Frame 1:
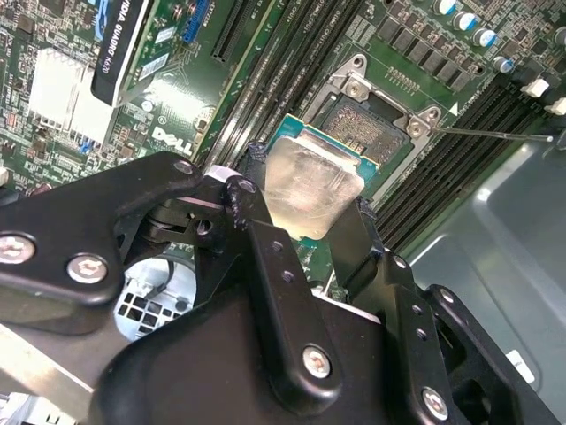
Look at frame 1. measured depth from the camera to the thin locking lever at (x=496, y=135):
0.202 metres
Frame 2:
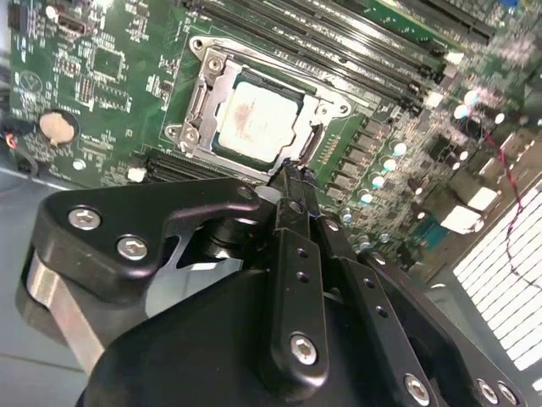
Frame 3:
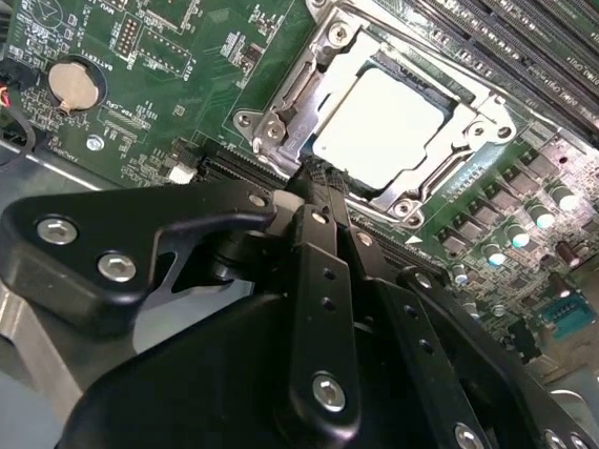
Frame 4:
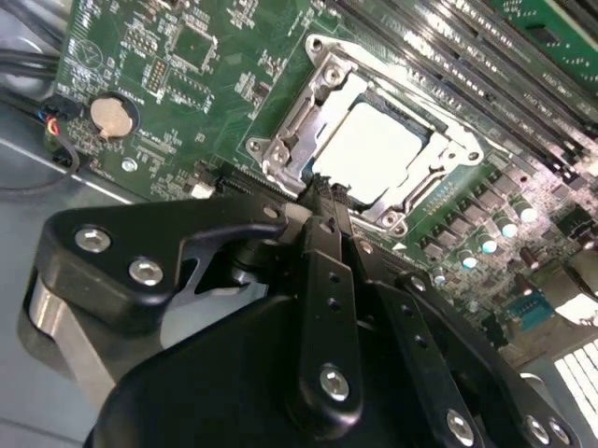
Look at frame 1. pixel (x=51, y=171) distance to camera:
0.234 metres
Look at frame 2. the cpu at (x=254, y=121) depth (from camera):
0.204 metres
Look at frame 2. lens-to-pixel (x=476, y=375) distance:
0.079 metres
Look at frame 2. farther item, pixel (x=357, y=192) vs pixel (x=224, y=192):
pixel (x=357, y=192)
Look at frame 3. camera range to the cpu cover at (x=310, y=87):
0.160 metres
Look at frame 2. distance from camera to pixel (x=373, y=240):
0.268 metres
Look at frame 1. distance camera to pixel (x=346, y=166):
0.142 metres
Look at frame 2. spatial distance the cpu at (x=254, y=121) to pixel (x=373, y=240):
0.137 metres
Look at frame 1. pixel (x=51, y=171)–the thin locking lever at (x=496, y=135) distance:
0.282 metres
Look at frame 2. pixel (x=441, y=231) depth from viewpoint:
0.249 metres
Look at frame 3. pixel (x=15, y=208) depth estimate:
0.068 metres
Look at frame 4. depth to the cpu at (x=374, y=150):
0.177 metres
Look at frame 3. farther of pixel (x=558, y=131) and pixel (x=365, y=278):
pixel (x=558, y=131)
